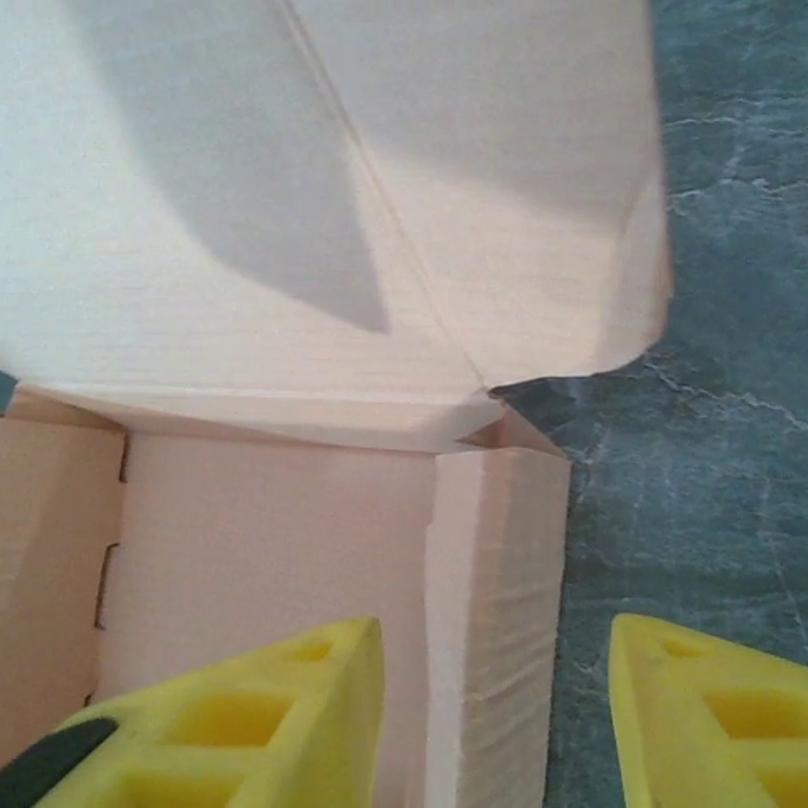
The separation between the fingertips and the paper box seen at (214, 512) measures 0.130 m.
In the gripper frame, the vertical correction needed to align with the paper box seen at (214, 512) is 0.043 m down.
